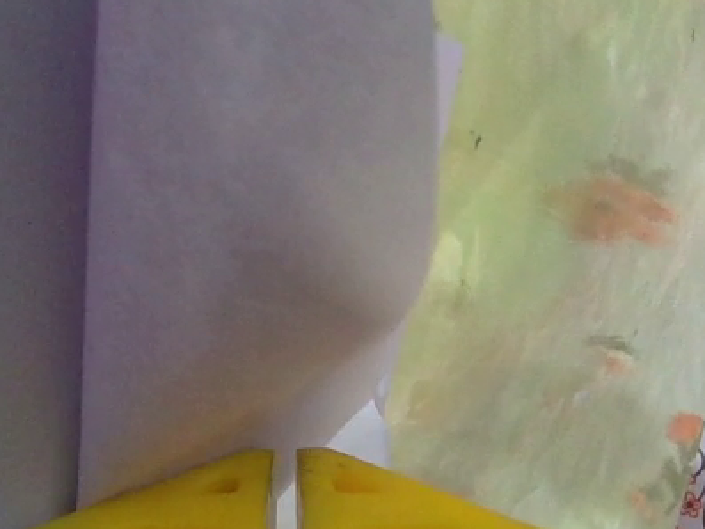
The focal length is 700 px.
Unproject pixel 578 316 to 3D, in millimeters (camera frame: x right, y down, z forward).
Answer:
(66, 15, 215)

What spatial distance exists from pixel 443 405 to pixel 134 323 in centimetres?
9.3

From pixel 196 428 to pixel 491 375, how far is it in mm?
102

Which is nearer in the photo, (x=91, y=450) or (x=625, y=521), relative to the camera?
(x=91, y=450)

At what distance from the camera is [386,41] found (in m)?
0.07

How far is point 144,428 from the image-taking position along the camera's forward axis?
0.07m

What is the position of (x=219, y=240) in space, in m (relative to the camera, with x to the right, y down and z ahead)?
(-0.013, -0.002, 0.069)

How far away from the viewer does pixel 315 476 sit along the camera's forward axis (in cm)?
8.2

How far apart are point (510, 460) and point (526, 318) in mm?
43

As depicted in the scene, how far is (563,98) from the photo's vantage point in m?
0.16

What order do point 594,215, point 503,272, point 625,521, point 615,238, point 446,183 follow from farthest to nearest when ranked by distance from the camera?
point 625,521 → point 615,238 → point 594,215 → point 503,272 → point 446,183

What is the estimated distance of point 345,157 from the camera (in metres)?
0.07

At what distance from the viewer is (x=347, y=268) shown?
0.264 feet

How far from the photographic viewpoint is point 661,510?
48.7cm

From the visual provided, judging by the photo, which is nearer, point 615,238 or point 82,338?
point 82,338

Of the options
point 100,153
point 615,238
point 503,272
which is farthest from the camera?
point 615,238

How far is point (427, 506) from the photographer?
0.08 meters

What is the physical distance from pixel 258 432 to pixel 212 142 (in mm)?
39

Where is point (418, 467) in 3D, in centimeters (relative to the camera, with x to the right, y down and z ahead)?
(1.3, 4.1, 14.7)

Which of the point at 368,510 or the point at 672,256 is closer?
the point at 368,510

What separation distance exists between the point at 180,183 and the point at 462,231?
0.261 ft

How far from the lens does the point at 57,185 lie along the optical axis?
0.204ft
